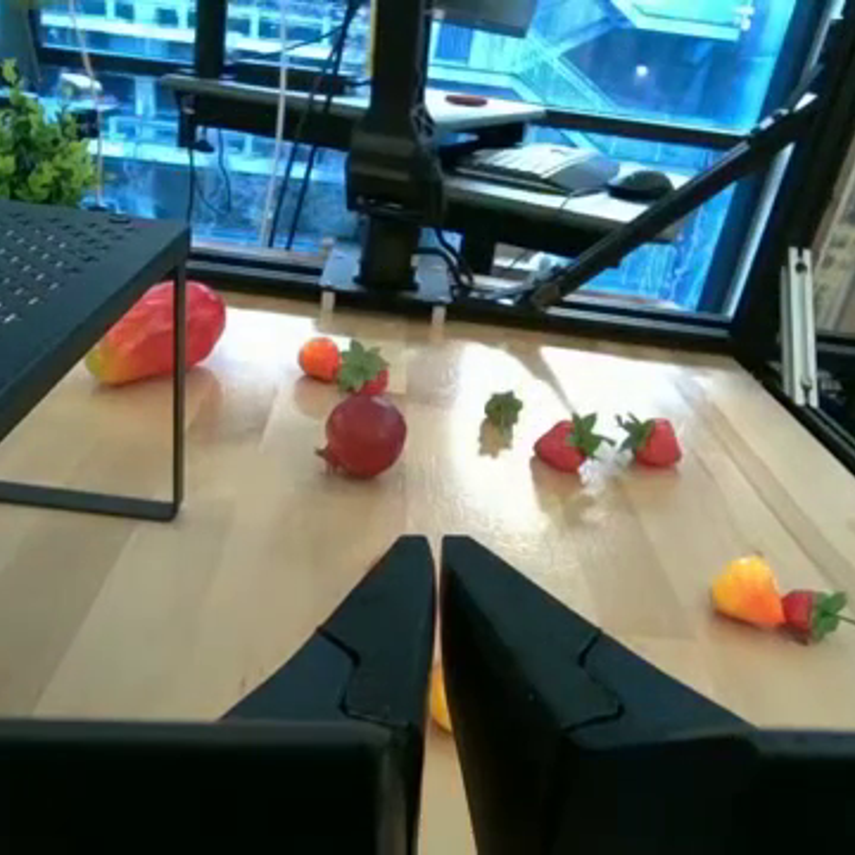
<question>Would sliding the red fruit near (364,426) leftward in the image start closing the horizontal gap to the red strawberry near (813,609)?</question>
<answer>no</answer>
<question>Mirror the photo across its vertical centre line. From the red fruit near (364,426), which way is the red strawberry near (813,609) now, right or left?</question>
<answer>left</answer>
